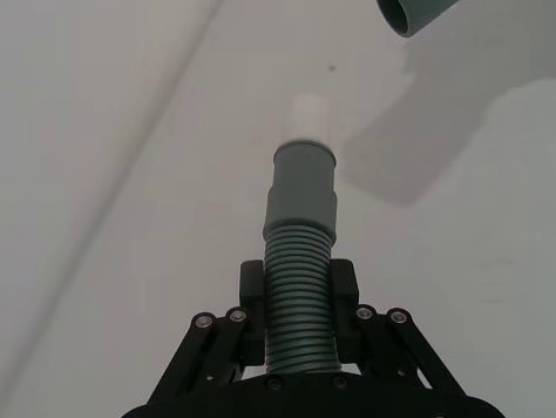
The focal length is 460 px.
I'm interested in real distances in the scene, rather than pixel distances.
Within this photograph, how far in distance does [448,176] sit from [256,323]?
120 millimetres

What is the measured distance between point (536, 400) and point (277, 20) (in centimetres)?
26.8

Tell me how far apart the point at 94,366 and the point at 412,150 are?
17.9cm

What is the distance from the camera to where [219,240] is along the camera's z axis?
228 mm

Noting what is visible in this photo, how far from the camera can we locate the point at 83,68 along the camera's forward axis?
1.114 ft

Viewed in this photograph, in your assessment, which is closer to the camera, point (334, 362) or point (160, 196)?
point (334, 362)

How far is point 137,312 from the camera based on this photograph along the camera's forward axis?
0.720ft

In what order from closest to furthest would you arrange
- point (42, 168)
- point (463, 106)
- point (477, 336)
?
point (477, 336)
point (463, 106)
point (42, 168)

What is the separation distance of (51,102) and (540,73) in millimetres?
301

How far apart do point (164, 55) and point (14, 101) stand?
105 mm

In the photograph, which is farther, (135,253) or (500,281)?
(135,253)

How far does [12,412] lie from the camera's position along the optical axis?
0.691 feet

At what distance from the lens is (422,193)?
205 mm

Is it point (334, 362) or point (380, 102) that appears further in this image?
point (380, 102)

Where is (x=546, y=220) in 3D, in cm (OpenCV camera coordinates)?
(10.6, 0.4, 18.0)

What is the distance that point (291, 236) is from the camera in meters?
0.146

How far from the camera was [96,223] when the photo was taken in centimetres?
26.5

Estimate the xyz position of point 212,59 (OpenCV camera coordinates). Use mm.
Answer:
(-44, -101, 316)

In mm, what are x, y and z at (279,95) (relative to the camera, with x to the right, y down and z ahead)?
(1, -66, 272)

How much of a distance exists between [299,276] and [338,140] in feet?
0.377

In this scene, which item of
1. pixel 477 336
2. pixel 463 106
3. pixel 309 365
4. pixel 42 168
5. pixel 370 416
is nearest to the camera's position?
pixel 370 416

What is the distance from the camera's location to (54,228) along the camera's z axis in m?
0.274

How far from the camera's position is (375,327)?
0.425ft
